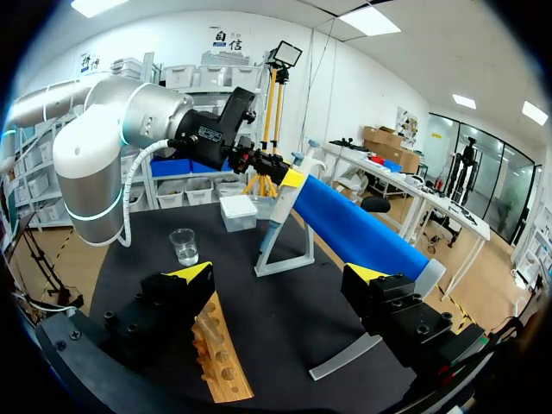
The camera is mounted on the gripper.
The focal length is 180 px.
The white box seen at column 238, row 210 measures 4 inches across.
